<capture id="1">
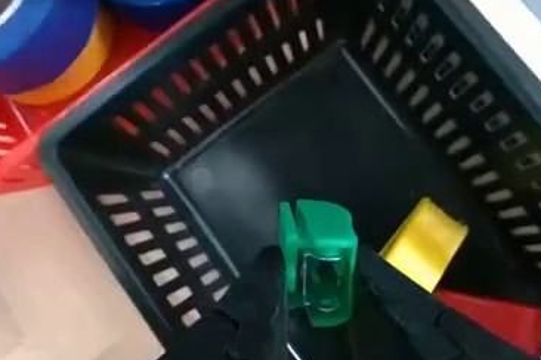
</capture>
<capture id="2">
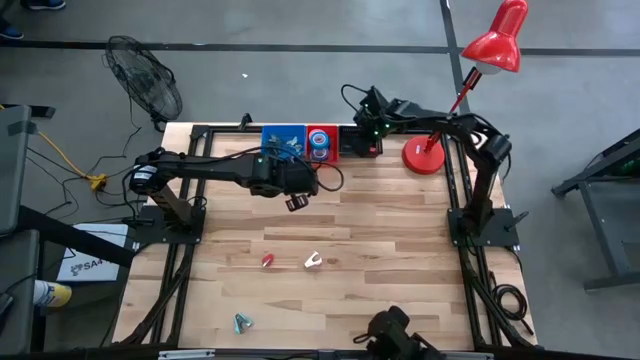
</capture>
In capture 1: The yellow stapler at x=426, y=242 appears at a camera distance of 14.8 centimeters.
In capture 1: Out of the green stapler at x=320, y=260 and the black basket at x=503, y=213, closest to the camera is the green stapler.
